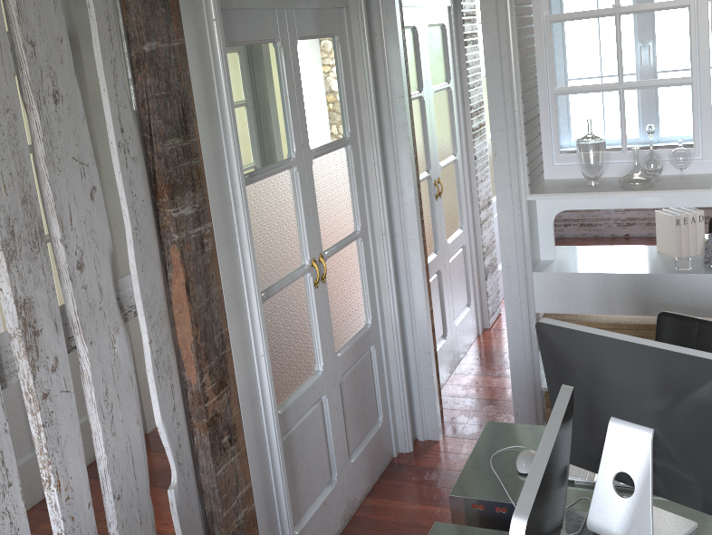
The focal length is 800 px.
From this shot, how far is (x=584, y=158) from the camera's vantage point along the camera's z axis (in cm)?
343

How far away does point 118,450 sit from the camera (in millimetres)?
2113

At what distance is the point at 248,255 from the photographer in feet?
8.38

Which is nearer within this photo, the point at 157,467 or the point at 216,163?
the point at 216,163

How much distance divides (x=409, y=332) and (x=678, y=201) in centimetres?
134

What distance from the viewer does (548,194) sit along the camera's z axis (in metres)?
3.42

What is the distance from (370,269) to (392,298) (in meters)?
0.19

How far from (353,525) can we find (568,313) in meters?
1.28

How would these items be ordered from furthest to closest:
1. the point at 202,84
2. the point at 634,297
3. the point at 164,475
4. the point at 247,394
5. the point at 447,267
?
the point at 447,267, the point at 164,475, the point at 634,297, the point at 247,394, the point at 202,84

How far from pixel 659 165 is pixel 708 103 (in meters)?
0.34

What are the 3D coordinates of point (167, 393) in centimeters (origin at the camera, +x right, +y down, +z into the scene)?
(-53, 35, 229)

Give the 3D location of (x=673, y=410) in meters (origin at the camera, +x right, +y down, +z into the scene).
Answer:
(0.69, 0.31, 1.77)

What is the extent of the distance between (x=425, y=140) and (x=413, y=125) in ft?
1.82

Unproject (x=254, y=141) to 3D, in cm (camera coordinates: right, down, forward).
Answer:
(-35, -43, 272)

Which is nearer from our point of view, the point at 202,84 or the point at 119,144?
the point at 119,144

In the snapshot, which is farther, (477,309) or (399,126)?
(477,309)

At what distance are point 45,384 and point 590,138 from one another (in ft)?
8.03

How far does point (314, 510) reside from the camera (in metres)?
3.15

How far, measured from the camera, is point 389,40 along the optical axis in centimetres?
348

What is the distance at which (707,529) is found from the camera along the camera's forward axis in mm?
1928

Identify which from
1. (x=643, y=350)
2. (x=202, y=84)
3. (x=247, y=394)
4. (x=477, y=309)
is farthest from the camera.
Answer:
(x=477, y=309)

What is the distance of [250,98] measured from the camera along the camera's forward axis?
8.84 feet

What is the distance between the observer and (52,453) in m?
1.91
